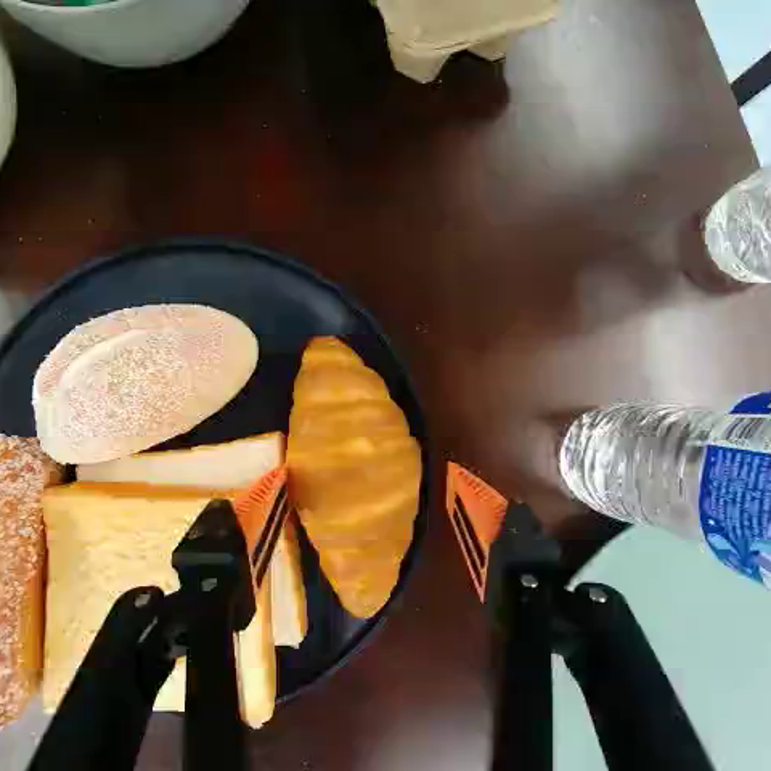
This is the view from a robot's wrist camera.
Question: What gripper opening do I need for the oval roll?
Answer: That'd be about 6 centimetres.

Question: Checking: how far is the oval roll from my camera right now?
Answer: Close to 17 centimetres.

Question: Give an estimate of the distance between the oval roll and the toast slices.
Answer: Somewhere around 8 centimetres.

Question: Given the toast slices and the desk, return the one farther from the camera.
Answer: Probably the desk.

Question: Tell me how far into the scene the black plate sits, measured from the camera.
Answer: I'd say 21 centimetres.

